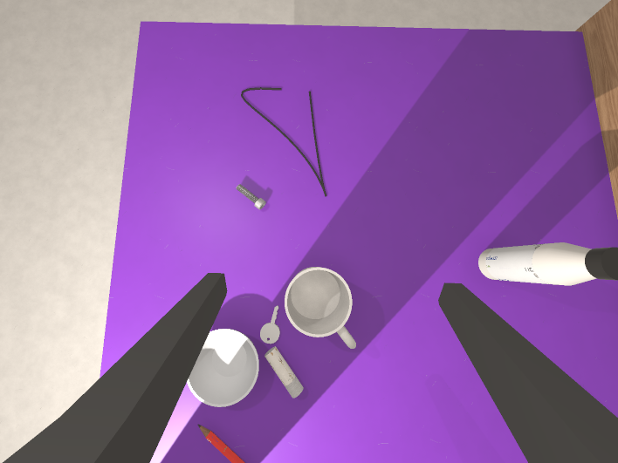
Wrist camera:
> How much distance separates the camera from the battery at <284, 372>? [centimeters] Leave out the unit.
31.3
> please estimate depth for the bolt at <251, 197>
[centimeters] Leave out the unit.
35.1
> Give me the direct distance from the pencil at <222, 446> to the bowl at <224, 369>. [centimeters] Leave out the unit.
9.1
